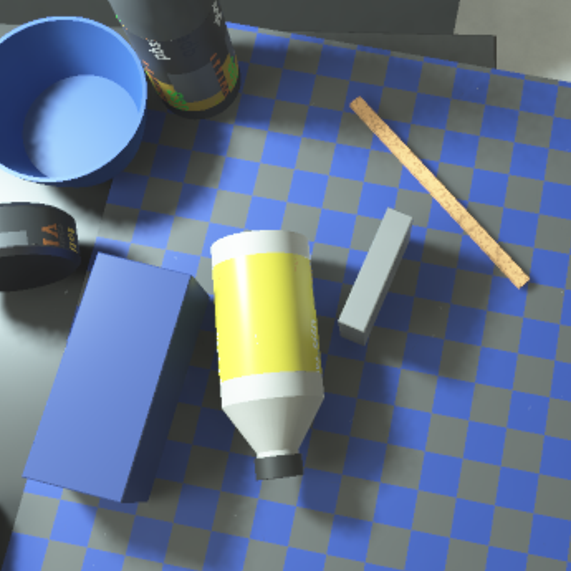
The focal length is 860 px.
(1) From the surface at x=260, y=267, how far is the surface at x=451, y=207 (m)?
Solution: 0.15 meters
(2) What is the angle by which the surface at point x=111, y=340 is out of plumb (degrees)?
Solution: 90°
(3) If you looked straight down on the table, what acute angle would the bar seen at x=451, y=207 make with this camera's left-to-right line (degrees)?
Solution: 51°
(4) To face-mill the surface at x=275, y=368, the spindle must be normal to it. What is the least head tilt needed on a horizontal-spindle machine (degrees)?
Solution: 79°
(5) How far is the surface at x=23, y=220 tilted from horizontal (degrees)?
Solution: 33°
